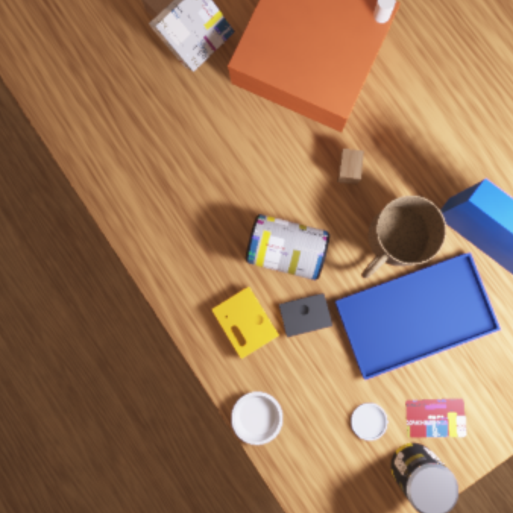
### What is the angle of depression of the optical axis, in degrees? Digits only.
86

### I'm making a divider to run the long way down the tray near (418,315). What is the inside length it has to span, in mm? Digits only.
205

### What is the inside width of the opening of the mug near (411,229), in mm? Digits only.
92

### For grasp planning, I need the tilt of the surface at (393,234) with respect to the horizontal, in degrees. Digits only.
0

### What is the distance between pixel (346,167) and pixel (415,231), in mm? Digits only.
146

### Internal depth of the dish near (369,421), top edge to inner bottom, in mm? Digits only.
7

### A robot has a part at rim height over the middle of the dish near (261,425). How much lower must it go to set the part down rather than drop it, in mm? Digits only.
17

